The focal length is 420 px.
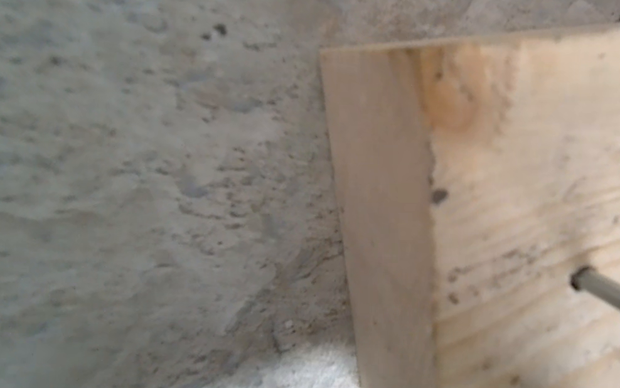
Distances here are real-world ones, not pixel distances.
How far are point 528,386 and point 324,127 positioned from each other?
0.193 ft

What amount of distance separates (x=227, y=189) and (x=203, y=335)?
2.8cm

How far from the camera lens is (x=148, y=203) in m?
0.08

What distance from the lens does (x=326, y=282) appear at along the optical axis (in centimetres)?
9.4

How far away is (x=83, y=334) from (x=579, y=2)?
0.410ft

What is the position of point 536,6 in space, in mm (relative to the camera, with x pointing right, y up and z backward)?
(53, 41, -91)

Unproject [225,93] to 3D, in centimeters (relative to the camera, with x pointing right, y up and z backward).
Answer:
(-1.4, 1.6, -8.0)

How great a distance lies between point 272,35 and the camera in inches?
3.12

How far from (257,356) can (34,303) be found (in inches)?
1.55

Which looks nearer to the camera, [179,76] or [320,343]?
[179,76]

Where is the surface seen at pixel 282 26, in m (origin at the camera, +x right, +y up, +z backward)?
(-0.004, 0.028, -0.079)

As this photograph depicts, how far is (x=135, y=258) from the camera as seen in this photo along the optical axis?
0.08 m

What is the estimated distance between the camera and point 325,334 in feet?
0.32

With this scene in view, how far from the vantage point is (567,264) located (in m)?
0.06

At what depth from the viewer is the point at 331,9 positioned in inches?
3.17

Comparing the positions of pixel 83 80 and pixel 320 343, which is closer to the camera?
pixel 83 80

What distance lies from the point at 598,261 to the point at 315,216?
5.5cm

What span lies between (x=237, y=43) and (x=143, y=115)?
19 millimetres

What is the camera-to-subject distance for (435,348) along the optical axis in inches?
2.28

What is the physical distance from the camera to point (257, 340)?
93mm
